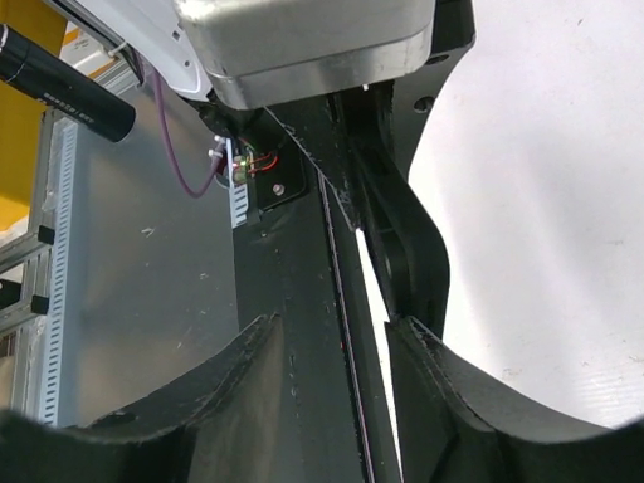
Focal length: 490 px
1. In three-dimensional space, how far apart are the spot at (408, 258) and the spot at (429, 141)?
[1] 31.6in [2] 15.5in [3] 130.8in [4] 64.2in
[2] 15.5in
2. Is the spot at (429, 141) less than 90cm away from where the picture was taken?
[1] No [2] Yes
[2] Yes
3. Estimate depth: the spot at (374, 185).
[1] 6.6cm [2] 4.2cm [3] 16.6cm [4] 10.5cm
[3] 16.6cm
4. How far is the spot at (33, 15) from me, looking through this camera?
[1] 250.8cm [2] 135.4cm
[1] 250.8cm
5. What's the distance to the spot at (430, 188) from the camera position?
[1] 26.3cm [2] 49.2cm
[2] 49.2cm
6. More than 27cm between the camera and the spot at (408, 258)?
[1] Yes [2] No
[2] No
